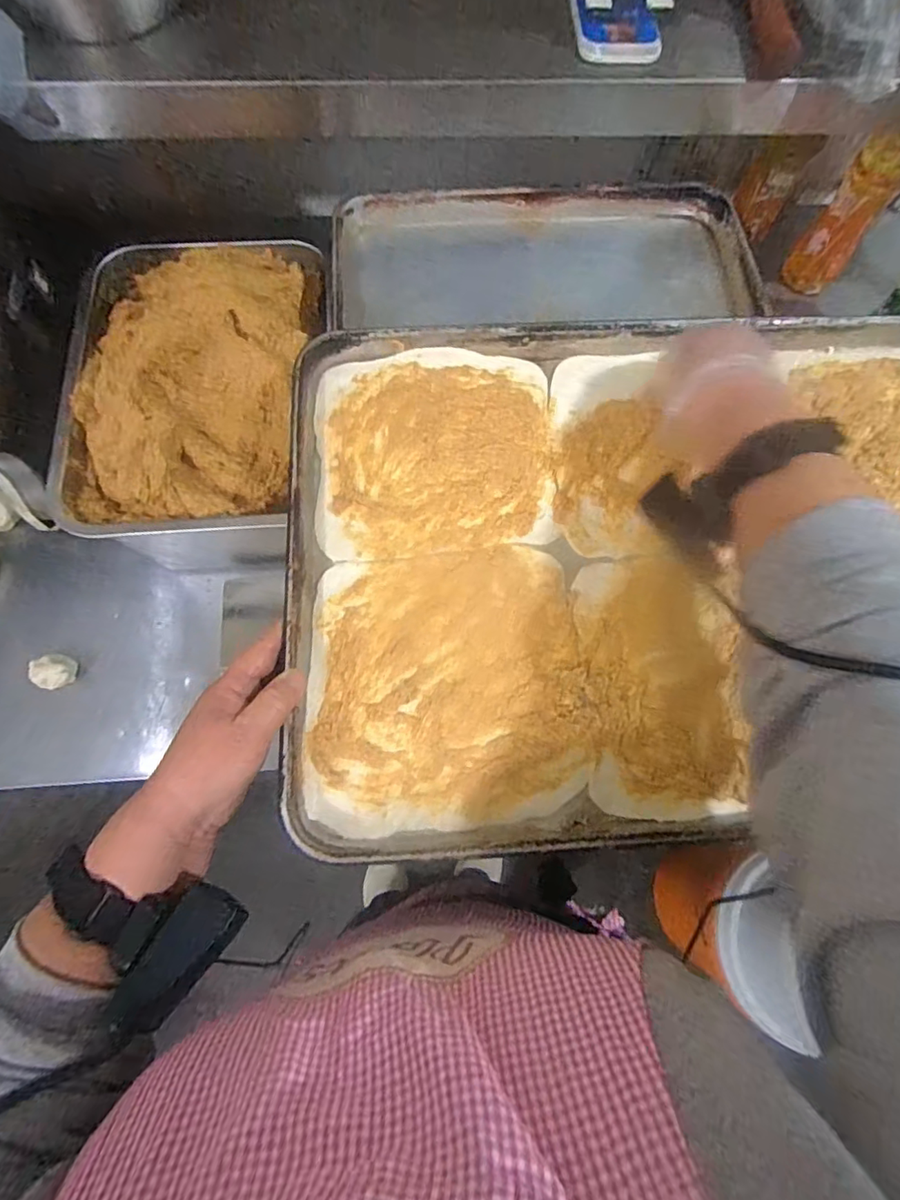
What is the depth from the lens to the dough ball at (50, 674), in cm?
57.2
